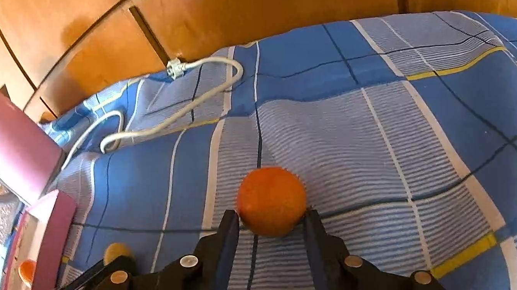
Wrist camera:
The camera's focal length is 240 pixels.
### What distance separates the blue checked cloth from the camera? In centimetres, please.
13.4 centimetres or so.

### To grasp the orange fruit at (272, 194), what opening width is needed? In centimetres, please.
Just about 3.5 centimetres.

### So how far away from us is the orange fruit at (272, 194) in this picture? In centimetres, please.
I'd say 11.1 centimetres.

